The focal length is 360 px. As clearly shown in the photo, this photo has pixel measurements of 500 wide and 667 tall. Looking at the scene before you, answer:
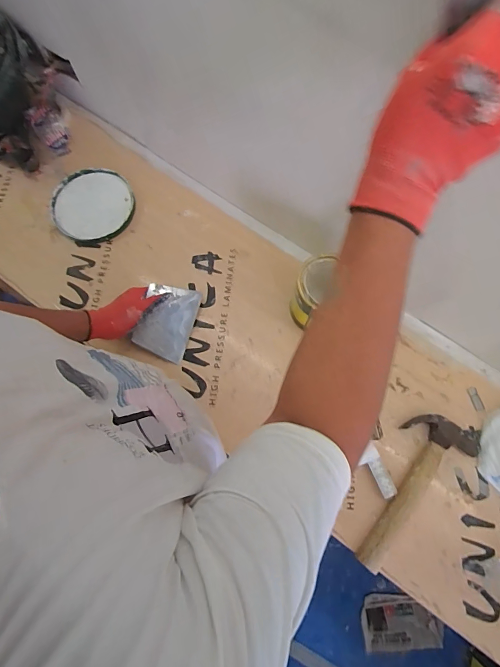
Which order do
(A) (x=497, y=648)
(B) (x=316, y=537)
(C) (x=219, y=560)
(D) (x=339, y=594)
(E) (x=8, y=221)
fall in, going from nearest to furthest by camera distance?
1. (C) (x=219, y=560)
2. (B) (x=316, y=537)
3. (A) (x=497, y=648)
4. (E) (x=8, y=221)
5. (D) (x=339, y=594)

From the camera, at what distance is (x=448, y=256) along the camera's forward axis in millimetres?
572

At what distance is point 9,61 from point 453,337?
3.274 ft

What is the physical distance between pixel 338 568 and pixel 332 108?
65.30 inches

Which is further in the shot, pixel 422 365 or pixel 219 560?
pixel 422 365

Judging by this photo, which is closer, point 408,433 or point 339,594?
point 408,433

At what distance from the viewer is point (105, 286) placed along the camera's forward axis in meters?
0.735

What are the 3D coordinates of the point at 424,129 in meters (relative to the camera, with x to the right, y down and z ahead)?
(0.126, -0.148, 0.261)

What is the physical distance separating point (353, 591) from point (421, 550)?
107.5 cm

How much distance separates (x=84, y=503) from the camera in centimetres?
20.1

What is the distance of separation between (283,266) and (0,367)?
563mm

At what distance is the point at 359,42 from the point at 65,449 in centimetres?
57.1

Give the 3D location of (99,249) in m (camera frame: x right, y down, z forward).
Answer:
(-0.313, -0.175, 0.753)

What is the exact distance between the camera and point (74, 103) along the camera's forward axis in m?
0.818

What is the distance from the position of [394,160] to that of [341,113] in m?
0.361

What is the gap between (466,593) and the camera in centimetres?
58.7

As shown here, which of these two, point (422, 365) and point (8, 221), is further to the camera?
point (8, 221)

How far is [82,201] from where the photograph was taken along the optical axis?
0.775 m

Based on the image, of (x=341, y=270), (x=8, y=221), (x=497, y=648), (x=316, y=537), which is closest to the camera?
(x=316, y=537)

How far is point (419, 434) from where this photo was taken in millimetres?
647

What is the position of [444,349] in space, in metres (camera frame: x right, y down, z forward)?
(0.374, 0.031, 0.698)

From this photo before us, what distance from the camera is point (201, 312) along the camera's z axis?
2.348 ft

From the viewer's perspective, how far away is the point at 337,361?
0.310 meters
